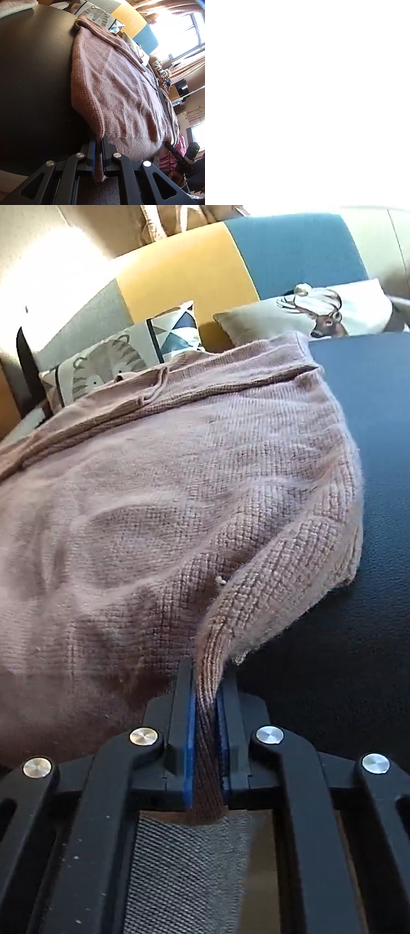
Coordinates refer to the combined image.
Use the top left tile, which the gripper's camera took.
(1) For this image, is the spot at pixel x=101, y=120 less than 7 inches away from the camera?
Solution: Yes.
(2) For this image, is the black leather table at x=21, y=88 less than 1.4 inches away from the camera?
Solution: No.
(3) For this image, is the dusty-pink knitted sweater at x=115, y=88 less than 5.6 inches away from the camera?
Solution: No.
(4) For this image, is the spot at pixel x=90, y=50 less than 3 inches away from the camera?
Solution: No.
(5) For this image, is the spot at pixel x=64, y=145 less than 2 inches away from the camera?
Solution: No.
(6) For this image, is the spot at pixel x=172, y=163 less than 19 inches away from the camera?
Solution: No.
